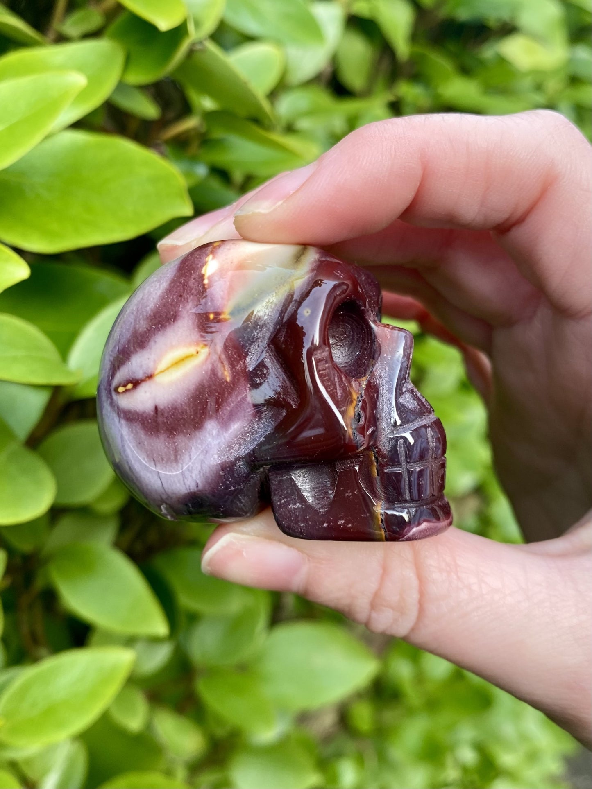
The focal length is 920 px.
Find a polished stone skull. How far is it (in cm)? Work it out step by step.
Position in the image: (271, 397)
Endpoints: (117, 319), (443, 484)
Size in pixels = sqrt((443 - 117)**2 + (484 - 319)**2) = 365 px
Actual size ~ 5.3 cm
Depth = focal length * actual size / size in pixels = 920 * 5.3 / 365 = 13.4 cm
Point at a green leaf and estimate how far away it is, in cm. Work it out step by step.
Position in the image: (312, 664)
Endpoints: (254, 664), (377, 663)
Size in pixels = sqrt((377 - 254)**2 + (664 - 663)**2) = 123 px
Actual size ~ 2.7 cm
Depth = focal length * actual size / size in pixels = 920 * 2.7 / 123 = 20.2 cm
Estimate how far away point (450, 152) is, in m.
0.15
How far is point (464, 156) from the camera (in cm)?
15.6
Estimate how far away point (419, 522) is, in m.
0.14
